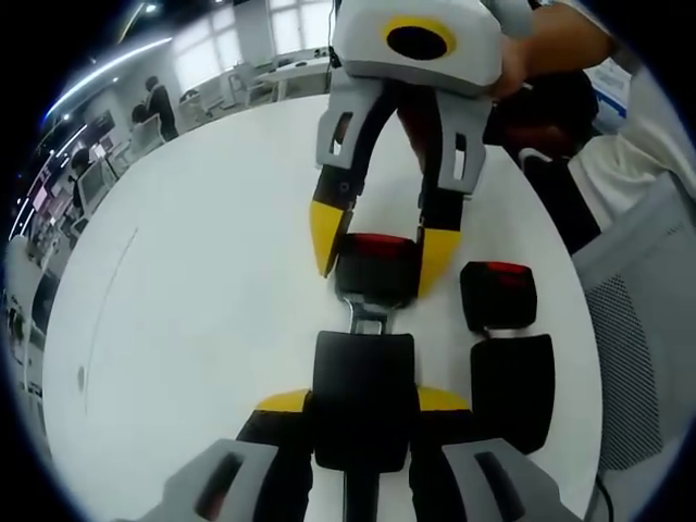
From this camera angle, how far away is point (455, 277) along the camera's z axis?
0.537 ft

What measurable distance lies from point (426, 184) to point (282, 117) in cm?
39.9

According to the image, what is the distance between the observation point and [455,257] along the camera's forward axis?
0.567 feet

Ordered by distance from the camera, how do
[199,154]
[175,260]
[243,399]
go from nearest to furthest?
[243,399] < [175,260] < [199,154]

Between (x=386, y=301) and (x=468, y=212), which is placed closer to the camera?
(x=386, y=301)

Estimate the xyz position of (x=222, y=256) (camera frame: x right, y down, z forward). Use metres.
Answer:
(-0.123, -0.018, 0.184)

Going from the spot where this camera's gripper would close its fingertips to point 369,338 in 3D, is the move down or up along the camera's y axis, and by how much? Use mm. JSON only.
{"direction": "up", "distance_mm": 25}

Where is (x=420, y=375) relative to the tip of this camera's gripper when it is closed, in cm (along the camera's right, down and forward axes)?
(3.5, 0.3, 1.5)

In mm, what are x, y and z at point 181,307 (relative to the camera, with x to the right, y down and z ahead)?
(-156, 27, 160)

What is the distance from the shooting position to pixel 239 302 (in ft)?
0.526

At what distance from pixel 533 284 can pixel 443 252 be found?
70 mm

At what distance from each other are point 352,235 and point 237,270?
0.342ft

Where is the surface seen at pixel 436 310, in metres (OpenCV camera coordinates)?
(0.055, 0.024, 0.152)

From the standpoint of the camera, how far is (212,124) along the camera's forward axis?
1.415 ft

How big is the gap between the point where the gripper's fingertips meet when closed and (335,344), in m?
0.027

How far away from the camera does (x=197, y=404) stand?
11.9 centimetres

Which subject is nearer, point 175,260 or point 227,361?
point 227,361

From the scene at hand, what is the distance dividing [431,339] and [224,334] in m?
0.147

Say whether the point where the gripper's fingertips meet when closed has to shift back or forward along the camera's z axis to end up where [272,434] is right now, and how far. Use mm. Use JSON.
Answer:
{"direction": "back", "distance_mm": 48}

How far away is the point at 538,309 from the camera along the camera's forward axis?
14.5cm

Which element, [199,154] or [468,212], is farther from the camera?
[199,154]

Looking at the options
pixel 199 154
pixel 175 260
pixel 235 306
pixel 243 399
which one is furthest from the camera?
pixel 199 154

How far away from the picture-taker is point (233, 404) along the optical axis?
0.401 feet

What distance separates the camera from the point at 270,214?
206 millimetres

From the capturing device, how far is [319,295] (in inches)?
6.35

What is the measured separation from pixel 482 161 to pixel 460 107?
3.4 centimetres

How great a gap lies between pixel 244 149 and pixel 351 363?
352 mm
